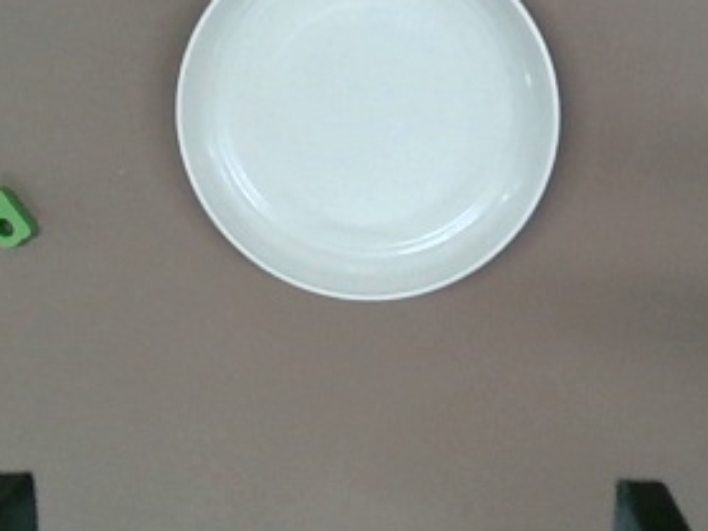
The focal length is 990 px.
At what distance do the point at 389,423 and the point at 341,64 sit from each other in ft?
0.71

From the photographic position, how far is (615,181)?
0.53 metres

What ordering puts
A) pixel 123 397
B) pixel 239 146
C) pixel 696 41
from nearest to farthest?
pixel 696 41 → pixel 239 146 → pixel 123 397

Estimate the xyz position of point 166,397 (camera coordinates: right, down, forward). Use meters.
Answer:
(-0.112, 0.077, 0.606)

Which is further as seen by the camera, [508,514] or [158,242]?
[508,514]

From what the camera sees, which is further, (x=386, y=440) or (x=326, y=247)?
(x=386, y=440)

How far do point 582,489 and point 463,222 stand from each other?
18.5cm

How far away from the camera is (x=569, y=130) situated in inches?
20.43

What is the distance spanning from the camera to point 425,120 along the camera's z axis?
1.708 ft

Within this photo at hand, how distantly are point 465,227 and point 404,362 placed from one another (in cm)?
9.4

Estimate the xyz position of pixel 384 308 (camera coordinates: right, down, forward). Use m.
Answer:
(0.018, 0.023, 0.569)

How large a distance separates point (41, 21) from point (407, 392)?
11.55 inches

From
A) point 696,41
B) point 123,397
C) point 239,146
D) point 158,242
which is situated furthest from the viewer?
point 123,397

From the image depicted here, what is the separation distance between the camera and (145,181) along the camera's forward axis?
556mm

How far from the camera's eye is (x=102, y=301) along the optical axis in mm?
587

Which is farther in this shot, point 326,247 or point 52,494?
point 52,494

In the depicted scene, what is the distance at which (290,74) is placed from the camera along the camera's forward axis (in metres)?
0.52

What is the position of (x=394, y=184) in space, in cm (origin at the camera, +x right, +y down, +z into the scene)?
(2.2, -4.5, 53.5)

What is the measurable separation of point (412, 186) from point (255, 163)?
0.09 metres

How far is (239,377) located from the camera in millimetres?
596

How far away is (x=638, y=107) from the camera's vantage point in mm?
511

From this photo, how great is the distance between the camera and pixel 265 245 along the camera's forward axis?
545 millimetres

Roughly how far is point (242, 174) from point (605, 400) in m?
0.24
